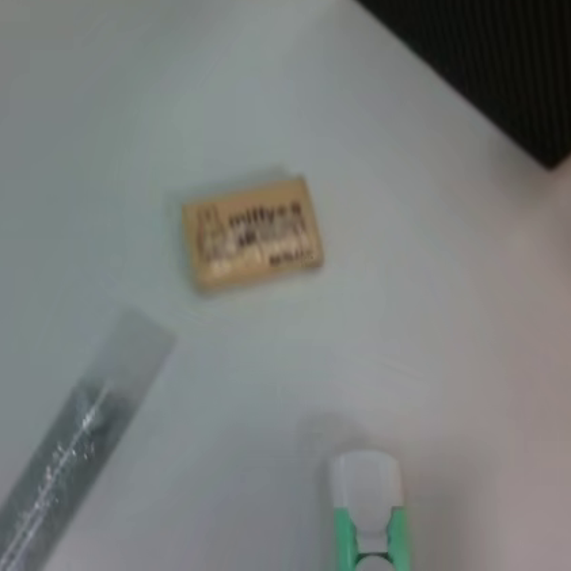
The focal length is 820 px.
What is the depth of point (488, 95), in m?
0.200
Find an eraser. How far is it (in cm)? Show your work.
Location: (251, 235)
Opposite edges: (189, 249), (315, 220)
Size in the image = √((315 - 189)² + (249 - 220)²) = 129 px
Real size ≈ 3.0 cm
Distance from the camera = focal length × real size / size in the image = 820 × 3.0 / 129 = 19.1 cm
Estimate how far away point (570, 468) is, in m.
0.185
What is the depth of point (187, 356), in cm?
20.0
